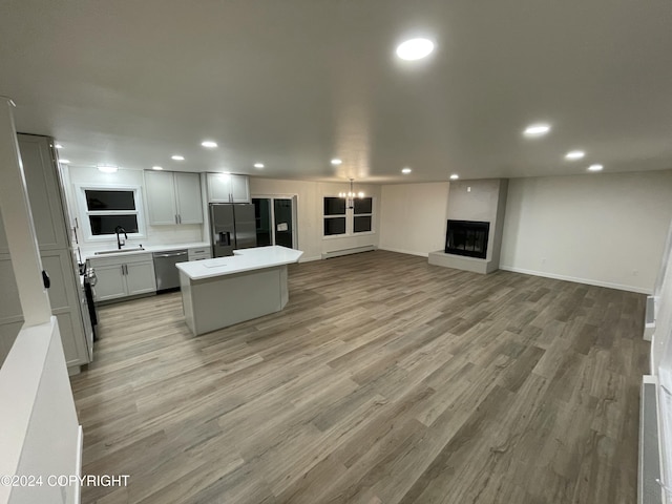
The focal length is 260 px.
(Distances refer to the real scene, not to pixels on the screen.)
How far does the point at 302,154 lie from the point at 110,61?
2.36 m

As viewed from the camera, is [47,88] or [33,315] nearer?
[47,88]

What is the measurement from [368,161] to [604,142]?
2547 mm

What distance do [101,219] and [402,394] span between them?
5.73m

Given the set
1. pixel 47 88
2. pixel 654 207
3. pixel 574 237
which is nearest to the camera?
pixel 47 88

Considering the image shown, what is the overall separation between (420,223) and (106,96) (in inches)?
307

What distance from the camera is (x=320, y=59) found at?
1.17m

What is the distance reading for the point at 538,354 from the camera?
3129 mm

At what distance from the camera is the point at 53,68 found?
1.24 metres

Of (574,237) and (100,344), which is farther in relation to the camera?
(574,237)

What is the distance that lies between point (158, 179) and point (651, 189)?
30.2ft

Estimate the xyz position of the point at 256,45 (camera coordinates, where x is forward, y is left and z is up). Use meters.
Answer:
(1.07, 0.32, 0.83)

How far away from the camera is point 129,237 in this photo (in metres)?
5.08

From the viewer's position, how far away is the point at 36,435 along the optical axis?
1100 millimetres

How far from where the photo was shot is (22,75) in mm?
1295

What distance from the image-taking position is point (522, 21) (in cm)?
90

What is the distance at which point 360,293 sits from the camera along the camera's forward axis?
513 centimetres

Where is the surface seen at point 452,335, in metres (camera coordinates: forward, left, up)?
(3.54, -1.55, -1.12)

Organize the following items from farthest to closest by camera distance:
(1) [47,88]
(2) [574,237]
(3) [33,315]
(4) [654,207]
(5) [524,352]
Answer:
(2) [574,237] → (4) [654,207] → (5) [524,352] → (3) [33,315] → (1) [47,88]

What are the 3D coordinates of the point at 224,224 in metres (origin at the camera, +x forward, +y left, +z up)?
(5.61, 2.37, 0.59)

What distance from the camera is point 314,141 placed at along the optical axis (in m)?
2.70

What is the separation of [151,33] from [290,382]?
2.68 meters

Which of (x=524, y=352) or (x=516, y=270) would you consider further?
(x=516, y=270)
